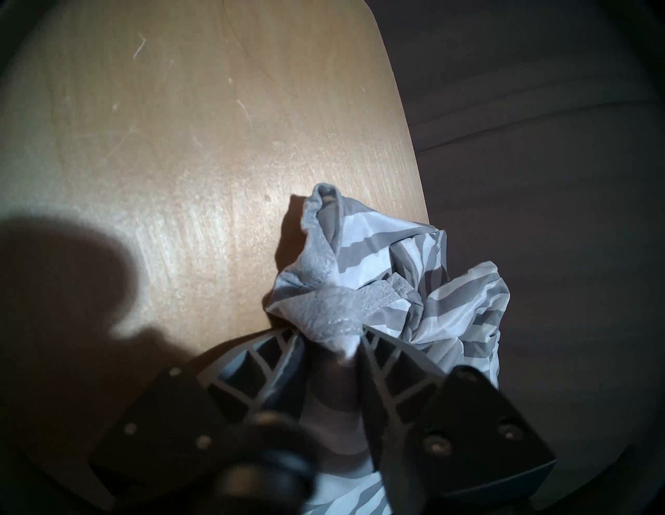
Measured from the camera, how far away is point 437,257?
0.23m

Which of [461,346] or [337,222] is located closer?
[337,222]

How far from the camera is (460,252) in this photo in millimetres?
759

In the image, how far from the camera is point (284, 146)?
118mm

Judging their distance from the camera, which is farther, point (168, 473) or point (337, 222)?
point (337, 222)

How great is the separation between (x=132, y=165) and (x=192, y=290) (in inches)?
1.71

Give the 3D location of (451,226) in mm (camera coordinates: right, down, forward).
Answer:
(378, -90, 754)

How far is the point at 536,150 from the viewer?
557mm

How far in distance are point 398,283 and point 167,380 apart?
14.0cm

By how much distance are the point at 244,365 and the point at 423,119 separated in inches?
32.36

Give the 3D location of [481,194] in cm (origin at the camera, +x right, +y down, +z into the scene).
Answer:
(43.2, -17.4, 67.5)

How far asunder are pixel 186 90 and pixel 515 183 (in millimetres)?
777

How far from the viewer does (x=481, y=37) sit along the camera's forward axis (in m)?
0.54

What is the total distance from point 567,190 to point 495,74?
1.158 ft

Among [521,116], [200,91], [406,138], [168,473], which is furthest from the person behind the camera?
[521,116]

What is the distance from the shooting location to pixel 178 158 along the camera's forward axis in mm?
80

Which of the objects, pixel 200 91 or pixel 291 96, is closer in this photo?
pixel 200 91

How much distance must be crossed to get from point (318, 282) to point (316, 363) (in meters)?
0.03

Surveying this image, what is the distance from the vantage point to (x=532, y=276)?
64.5cm

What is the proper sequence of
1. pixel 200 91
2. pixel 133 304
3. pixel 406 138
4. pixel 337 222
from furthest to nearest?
pixel 406 138
pixel 337 222
pixel 200 91
pixel 133 304

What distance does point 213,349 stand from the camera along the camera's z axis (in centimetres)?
8.3

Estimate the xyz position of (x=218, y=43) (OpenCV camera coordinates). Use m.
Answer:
(-0.047, -0.091, 0.092)

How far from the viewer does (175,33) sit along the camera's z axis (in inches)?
3.05
